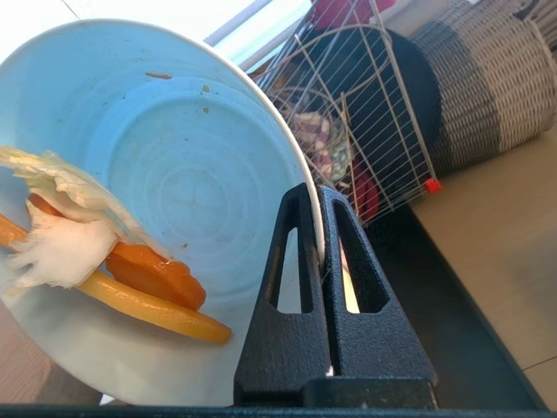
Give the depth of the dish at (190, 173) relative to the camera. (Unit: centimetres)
approximately 16.5 cm
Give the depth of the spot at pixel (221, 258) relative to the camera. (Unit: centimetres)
approximately 17.6 cm
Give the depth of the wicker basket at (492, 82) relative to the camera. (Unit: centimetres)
approximately 80.9 cm
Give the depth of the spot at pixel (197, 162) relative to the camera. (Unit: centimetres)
approximately 16.2 cm
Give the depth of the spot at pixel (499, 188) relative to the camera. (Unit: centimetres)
approximately 88.2 cm
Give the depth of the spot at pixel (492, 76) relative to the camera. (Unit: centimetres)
approximately 80.6 cm
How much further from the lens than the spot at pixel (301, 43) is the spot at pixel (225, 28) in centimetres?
approximately 49.4 cm
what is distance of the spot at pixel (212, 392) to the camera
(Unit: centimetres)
approximately 14.8 cm
